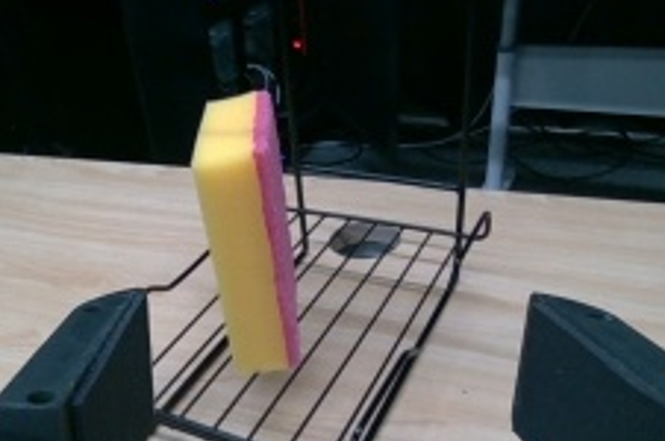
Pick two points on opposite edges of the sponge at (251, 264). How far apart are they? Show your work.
Real size ≈ 12.1 cm
Edge pixels: (227, 98), (266, 369)
Size in the image = √((266 − 227)² + (369 − 98)²) = 274 px
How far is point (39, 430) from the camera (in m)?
0.069
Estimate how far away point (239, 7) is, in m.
1.729
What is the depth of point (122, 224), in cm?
51.2
